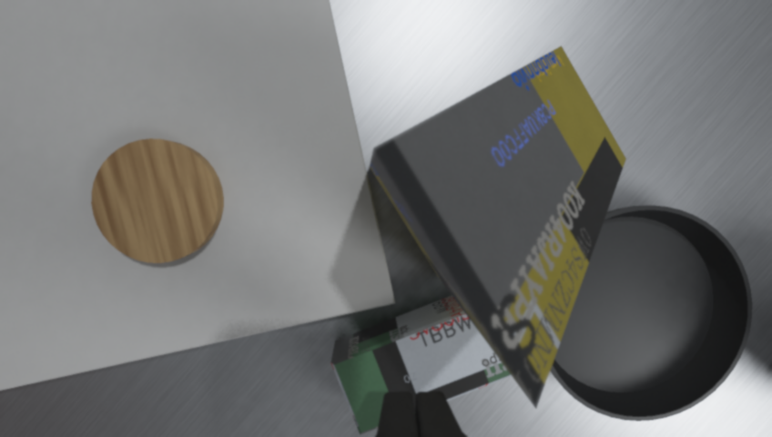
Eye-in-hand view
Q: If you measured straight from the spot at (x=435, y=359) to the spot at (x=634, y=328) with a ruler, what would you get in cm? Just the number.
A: 7.4
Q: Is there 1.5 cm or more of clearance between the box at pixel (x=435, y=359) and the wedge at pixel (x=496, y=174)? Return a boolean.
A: False
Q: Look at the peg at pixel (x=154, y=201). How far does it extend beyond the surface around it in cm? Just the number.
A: 0.7
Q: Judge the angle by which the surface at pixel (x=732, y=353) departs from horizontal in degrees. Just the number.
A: 84
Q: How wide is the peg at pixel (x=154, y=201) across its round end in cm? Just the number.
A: 3.7
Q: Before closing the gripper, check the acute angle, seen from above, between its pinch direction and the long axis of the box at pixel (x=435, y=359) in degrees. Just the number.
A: 21
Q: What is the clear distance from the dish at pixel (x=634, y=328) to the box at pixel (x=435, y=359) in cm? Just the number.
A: 0.4
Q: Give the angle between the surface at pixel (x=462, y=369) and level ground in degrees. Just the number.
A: 0
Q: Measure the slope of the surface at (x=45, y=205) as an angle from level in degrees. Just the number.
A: 0
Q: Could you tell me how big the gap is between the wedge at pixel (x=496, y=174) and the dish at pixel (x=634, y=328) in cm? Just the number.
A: 0.7
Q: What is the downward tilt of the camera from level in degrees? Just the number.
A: 85
